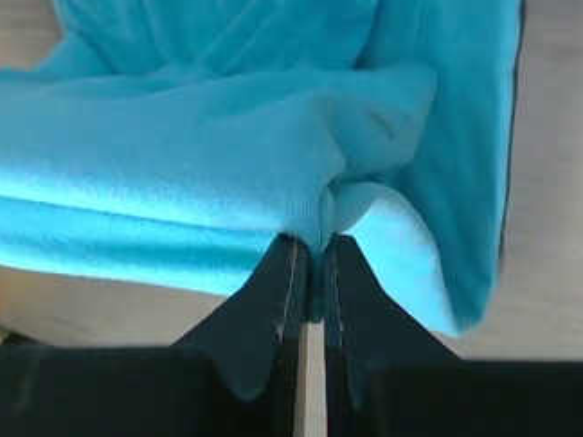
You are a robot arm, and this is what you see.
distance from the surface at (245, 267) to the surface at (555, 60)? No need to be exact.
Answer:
roughly 14 cm
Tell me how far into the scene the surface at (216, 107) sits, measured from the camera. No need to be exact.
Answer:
roughly 20 cm
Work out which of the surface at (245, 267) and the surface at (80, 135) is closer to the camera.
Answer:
the surface at (245, 267)
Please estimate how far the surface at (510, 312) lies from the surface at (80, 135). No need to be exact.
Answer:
roughly 20 cm
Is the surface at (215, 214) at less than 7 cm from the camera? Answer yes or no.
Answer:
no
